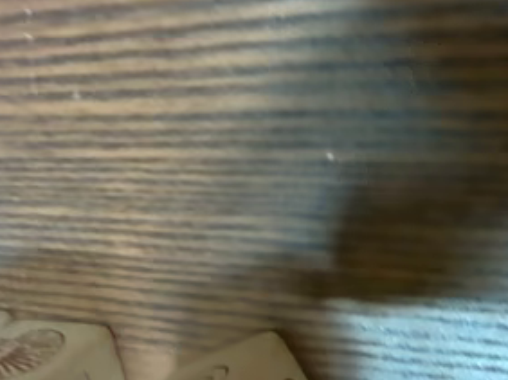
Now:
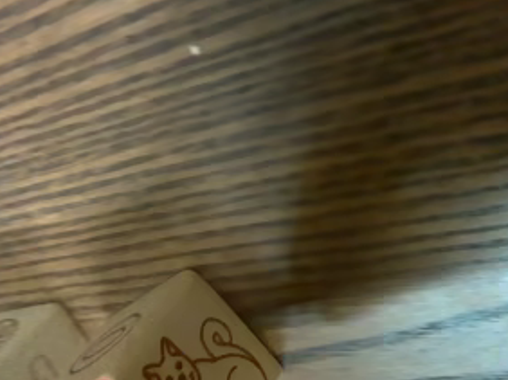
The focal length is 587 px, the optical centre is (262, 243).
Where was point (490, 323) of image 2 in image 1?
out of view
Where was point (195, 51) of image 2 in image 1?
[330, 157]
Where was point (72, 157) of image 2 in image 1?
[178, 207]
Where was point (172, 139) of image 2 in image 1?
[279, 219]
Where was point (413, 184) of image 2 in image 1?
[479, 311]
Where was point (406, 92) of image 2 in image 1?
[498, 240]
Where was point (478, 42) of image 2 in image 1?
out of view
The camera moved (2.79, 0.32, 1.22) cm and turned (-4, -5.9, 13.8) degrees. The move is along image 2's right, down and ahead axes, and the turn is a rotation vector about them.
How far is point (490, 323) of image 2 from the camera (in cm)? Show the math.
In image 1: out of view, so can't triangulate
Estimated depth: about 9.7 cm
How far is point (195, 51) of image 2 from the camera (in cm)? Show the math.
In image 1: (330, 157)
Lens distortion: small
Corrected for the turn = (330, 157) rotated by (4, 5.9, -13.8) degrees = (365, 92)
Shift in x = 365 - 195 = 170 px
Pixels from centre = 365 - 262 = 103 px
Depth = (focal length * move right - pixels from centre * move ahead) / shift = (587 * 2.79 - 103 * 1.22) / 170 = (1637.73 - 125.66) / 170 = 1512.07 / 170 = 8.9 cm
